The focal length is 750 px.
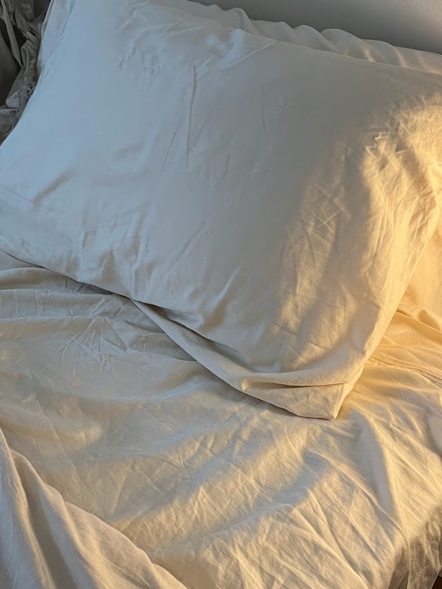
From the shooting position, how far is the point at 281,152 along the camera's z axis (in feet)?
3.08

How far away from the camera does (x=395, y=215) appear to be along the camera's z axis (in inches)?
37.4

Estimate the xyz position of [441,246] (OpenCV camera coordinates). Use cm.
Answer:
(31, -7, 107)

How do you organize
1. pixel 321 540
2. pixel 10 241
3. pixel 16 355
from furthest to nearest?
pixel 10 241, pixel 16 355, pixel 321 540

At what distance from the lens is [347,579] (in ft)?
2.47

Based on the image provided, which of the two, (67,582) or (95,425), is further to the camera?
(95,425)

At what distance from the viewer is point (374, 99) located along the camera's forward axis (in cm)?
94

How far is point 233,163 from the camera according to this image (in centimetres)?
95

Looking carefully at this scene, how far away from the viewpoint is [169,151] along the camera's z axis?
3.26ft

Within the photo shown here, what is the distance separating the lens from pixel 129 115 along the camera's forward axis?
3.39 ft

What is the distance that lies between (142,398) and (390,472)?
0.98 feet

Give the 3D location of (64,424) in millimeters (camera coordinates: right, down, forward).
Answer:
(-178, 148, 852)

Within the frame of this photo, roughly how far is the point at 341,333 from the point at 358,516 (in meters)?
0.23

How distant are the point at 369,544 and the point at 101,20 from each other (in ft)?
2.69

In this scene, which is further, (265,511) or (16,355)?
(16,355)

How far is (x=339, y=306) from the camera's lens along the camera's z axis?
0.95 metres

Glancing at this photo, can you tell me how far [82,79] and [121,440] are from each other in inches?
21.6

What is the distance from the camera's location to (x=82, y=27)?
3.77ft

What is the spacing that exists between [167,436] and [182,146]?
14.9 inches

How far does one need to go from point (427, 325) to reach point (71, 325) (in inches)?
19.8

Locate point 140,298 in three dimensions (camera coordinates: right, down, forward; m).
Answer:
(-0.11, 0.01, 1.03)

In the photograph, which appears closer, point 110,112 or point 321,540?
point 321,540

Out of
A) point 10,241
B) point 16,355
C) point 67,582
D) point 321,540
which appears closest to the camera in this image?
point 67,582
